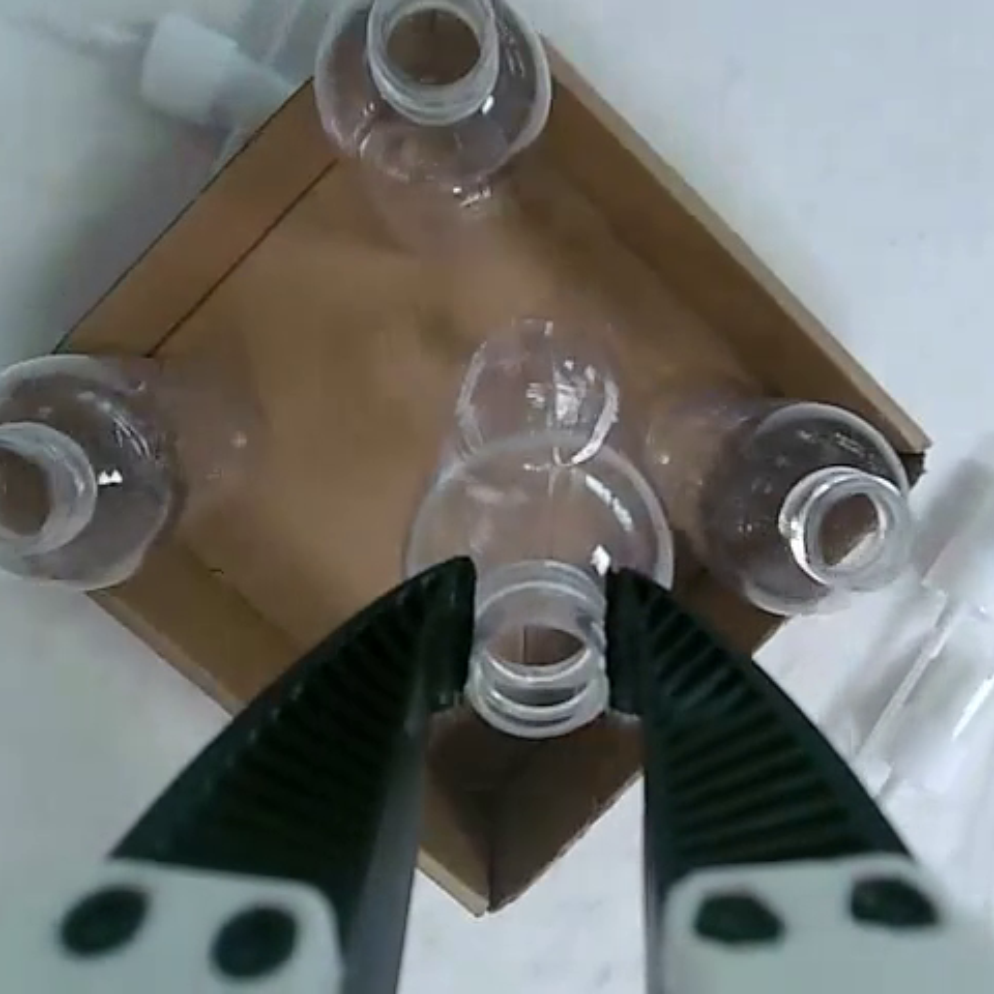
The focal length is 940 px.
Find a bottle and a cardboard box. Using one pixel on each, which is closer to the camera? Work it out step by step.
Bottle: pixel (785, 491), depth ≈ 17.9 cm
Cardboard box: pixel (278, 280), depth ≈ 25.7 cm
Compare the depths: 17.9 < 25.7
Closer: bottle
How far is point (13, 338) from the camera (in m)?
0.247
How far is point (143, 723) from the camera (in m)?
0.259
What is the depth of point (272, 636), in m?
0.254
